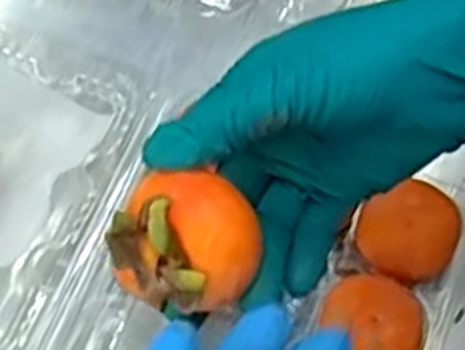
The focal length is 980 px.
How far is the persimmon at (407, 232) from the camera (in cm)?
48.8
